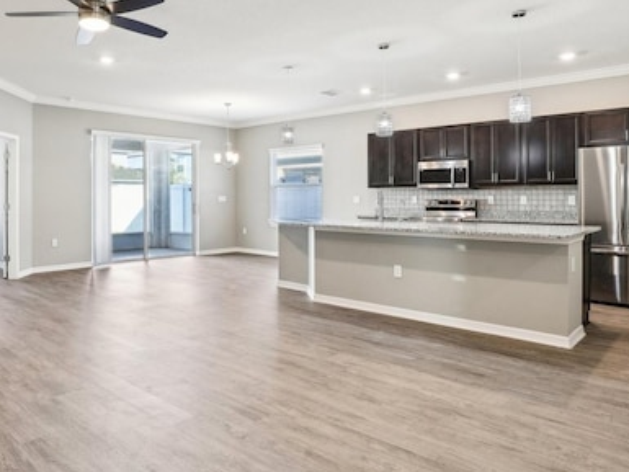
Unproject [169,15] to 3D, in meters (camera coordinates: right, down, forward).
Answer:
(-1.24, -1.89, 4.05)

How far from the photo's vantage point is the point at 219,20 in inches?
166

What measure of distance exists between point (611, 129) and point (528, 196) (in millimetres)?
1224

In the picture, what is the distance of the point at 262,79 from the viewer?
6536 mm

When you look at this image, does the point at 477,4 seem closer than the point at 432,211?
Yes

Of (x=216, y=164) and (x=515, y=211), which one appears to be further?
(x=216, y=164)

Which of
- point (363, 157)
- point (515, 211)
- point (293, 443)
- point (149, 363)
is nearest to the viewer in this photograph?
point (293, 443)

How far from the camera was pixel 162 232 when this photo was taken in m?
10.2

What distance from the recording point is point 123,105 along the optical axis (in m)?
8.09

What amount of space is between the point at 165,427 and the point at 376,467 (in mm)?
1098

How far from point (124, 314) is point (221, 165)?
5744mm

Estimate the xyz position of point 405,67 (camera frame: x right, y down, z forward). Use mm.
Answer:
(1075, -2039, 6181)

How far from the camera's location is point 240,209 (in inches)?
416

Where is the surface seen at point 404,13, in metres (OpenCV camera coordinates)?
(0.75, -1.90, 4.33)

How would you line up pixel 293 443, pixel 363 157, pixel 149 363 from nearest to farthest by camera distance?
pixel 293 443 → pixel 149 363 → pixel 363 157

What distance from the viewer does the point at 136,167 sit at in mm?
8893

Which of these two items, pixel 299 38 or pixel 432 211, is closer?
pixel 299 38

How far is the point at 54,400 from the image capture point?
2.91 m

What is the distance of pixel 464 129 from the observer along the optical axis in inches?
286

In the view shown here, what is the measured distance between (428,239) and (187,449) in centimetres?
329

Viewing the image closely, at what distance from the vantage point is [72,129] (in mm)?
7695

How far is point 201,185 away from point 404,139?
4.18 m

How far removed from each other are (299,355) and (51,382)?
180 centimetres
